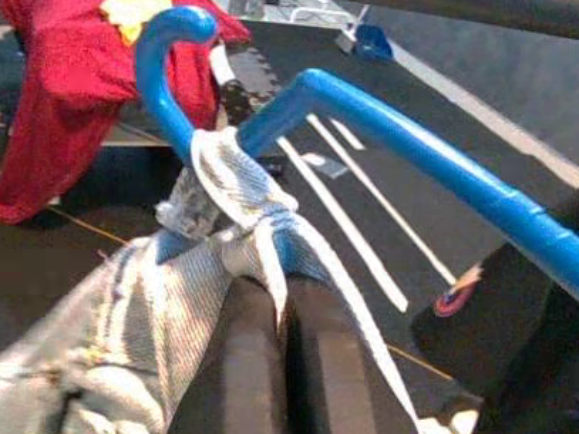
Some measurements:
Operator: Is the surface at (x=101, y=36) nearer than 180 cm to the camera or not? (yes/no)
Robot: Yes.
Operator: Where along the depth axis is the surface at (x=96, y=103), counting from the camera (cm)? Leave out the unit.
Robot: 115.4
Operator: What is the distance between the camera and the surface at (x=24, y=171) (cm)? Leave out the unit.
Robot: 126.3
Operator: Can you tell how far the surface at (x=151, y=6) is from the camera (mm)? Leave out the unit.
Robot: 1347
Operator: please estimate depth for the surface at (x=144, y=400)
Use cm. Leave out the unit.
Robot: 10.1
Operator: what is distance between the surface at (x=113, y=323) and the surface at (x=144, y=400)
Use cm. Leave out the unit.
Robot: 1.7
